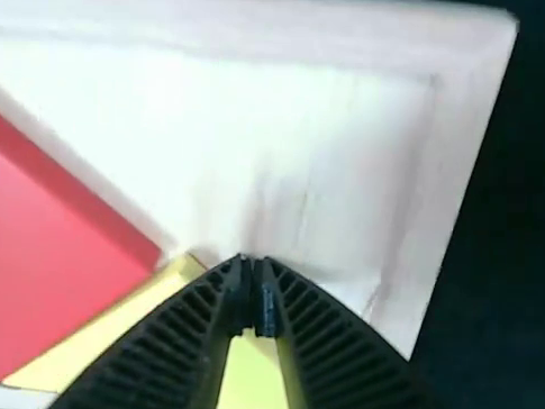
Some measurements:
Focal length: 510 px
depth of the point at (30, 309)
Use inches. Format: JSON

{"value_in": 5.3}

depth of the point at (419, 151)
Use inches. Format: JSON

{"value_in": 4.3}

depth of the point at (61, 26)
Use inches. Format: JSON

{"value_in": 3.9}

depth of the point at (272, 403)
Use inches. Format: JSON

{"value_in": 6.0}

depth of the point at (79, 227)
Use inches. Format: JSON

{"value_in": 4.7}

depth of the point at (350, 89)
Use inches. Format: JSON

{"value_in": 4.1}

